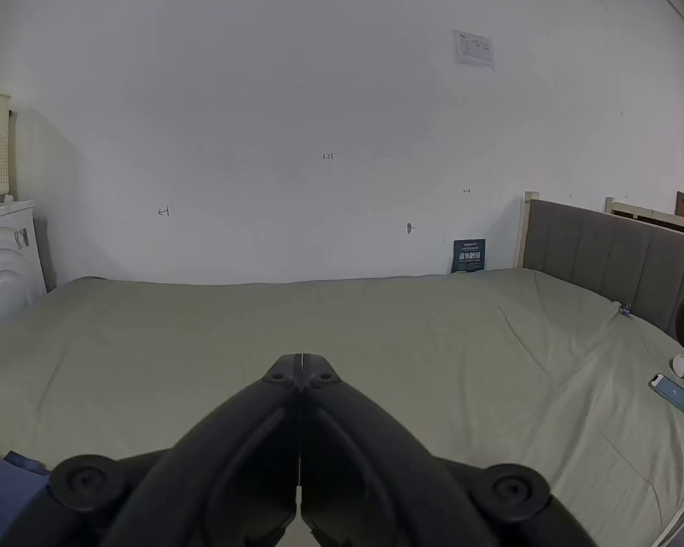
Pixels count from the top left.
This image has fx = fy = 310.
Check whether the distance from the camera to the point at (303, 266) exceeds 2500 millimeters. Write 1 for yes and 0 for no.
0

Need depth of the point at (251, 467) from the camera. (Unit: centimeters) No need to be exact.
About 7 centimeters

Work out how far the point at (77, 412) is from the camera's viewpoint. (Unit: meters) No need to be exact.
About 0.39 meters

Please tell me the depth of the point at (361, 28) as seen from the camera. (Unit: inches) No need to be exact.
About 37 inches

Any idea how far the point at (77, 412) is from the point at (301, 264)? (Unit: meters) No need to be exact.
About 0.92 meters

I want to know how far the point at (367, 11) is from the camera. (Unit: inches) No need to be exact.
About 36 inches

